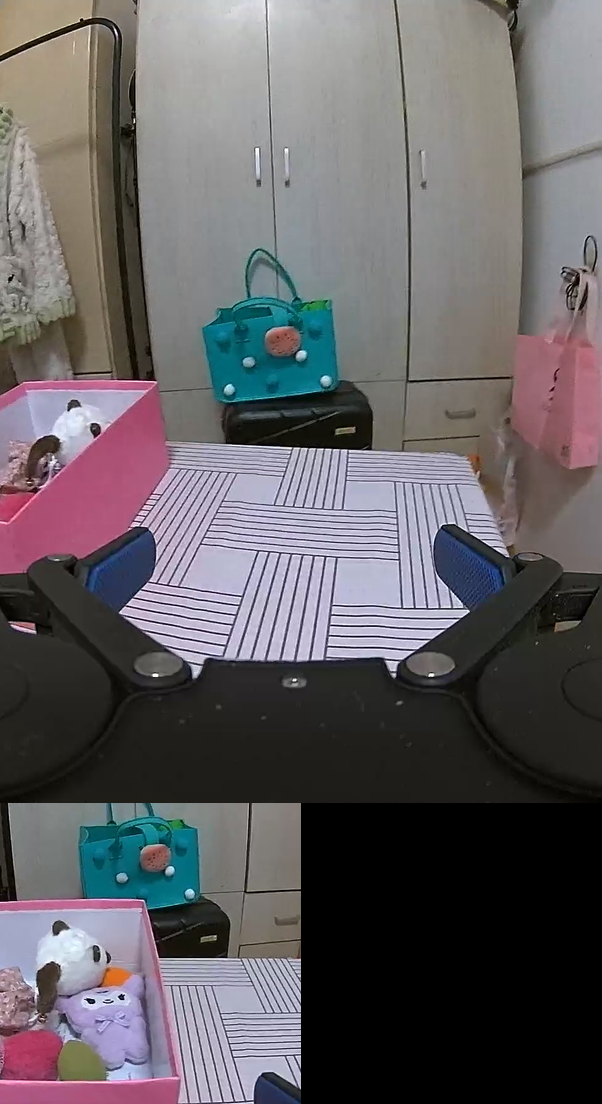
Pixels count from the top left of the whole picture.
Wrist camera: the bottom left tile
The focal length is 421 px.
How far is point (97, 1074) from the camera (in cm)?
33.3
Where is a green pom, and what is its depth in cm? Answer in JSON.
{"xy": [81, 1062], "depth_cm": 33.0}
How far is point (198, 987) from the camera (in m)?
0.50
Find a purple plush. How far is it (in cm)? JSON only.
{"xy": [112, 1022], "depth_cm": 37.7}
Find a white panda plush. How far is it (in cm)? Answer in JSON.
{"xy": [70, 958], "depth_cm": 39.7}
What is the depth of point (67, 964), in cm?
39.6
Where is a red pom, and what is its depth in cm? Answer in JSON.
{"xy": [31, 1056], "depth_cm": 34.0}
